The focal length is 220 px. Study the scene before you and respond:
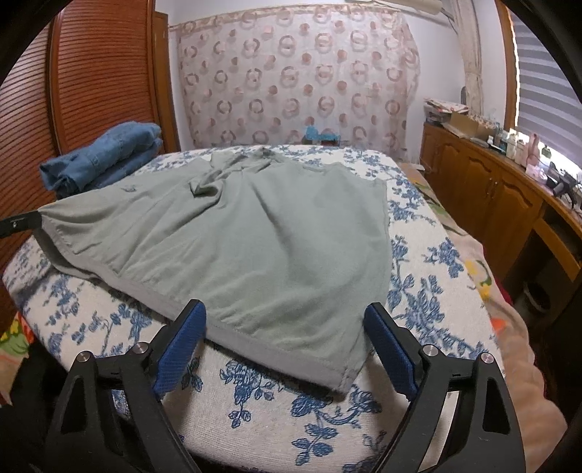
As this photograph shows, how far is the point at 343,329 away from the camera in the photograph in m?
0.116

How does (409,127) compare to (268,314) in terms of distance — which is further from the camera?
(409,127)

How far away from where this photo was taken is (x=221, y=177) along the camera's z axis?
0.303 metres

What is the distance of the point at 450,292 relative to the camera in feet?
0.436

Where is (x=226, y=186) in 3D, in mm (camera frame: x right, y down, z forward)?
(-71, -65, 260)

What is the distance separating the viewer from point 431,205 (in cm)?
76.5

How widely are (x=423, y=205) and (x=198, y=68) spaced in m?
2.386

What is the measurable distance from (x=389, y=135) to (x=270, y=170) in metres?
1.962

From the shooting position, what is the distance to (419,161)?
1866 mm

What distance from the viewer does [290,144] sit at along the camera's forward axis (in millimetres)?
2035

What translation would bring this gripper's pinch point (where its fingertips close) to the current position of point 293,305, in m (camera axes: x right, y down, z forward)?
(0.004, 0.002, 0.001)

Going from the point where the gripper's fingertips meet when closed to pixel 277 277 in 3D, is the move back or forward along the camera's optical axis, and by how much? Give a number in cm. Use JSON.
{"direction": "forward", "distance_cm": 2.7}

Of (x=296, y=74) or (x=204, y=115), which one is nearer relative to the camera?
(x=296, y=74)

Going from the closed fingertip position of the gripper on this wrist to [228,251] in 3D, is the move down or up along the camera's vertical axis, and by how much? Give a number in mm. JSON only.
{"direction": "up", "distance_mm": 28}

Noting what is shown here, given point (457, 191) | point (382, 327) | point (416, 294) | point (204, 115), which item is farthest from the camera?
point (204, 115)

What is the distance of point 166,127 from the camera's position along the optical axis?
122.1 cm

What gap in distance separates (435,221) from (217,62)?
7.605 ft

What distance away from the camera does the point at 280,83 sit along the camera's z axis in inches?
65.98

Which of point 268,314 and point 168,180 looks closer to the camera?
point 268,314

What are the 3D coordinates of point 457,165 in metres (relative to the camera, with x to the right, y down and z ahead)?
(1.248, -0.551, 1.201)

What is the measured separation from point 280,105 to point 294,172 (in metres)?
1.908

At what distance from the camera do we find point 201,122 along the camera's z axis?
1.974 m

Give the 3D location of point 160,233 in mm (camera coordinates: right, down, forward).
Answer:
(-127, -7, 202)

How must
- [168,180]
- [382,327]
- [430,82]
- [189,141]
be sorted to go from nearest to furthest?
[382,327] → [168,180] → [430,82] → [189,141]

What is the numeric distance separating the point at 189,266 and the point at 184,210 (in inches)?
3.80

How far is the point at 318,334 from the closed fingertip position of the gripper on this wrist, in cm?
2.7

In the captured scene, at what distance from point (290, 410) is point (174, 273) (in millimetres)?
128
